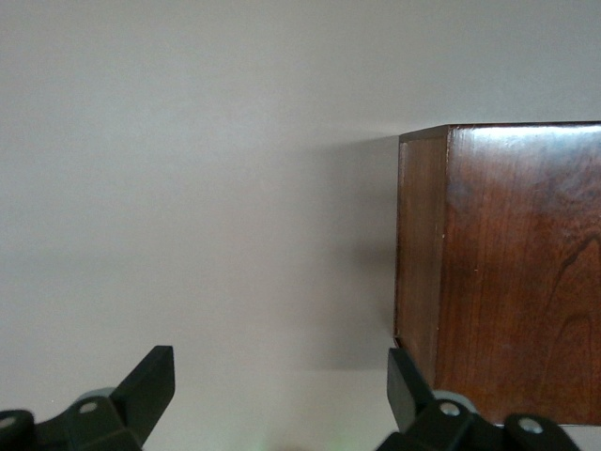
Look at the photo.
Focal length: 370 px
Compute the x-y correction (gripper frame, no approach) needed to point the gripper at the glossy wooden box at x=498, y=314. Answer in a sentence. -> Aligning the claw with the glossy wooden box at x=498, y=314 in the end effector's frame takes 22.4 cm to the right and 5.1 cm down.
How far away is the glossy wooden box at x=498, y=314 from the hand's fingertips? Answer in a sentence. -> The distance separating the glossy wooden box at x=498, y=314 from the fingertips is 32.5 cm.
